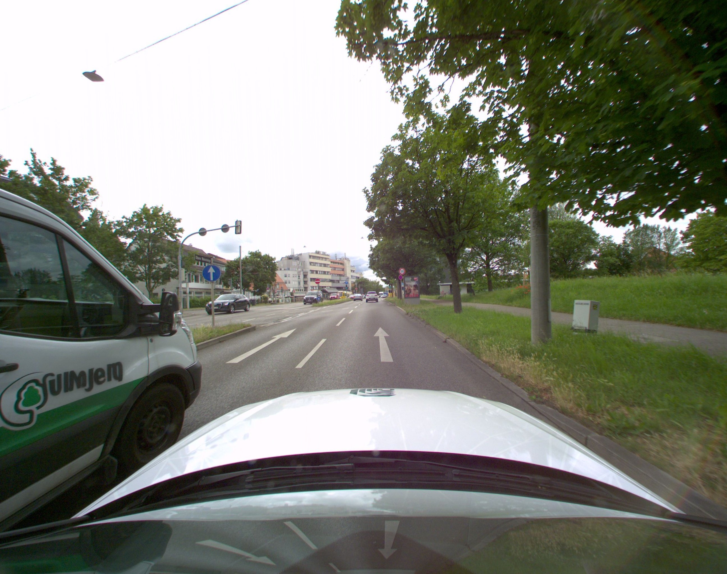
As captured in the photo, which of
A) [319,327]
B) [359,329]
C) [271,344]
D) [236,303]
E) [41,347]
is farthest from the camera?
[236,303]

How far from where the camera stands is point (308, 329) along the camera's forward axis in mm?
10266

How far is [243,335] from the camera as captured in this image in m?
9.09

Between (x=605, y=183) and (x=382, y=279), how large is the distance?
49.2m

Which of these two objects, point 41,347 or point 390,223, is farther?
point 390,223

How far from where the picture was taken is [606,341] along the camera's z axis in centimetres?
532

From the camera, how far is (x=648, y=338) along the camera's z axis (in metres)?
5.38

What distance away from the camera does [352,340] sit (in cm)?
789

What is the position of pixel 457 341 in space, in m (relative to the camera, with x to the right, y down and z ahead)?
(2.29, 1.44, 7.05)

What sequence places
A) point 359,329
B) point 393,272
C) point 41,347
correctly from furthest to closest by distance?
point 393,272, point 359,329, point 41,347

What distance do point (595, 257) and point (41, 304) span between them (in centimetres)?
5272

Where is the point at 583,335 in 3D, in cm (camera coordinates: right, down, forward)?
(459, 106, 580)

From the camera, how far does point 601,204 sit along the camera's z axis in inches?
126

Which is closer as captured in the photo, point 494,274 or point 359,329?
point 359,329

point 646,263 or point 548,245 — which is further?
point 646,263

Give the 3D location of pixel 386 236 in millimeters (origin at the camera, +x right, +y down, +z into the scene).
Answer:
(997, -2624, 14875)

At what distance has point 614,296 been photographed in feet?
35.6

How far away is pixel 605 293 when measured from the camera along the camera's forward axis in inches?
461

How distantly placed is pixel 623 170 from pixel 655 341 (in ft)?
14.4

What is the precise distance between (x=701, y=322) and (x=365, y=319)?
1068 centimetres

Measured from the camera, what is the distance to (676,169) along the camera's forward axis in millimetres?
2976

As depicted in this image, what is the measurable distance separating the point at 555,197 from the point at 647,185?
77cm

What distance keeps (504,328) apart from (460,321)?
6.35ft
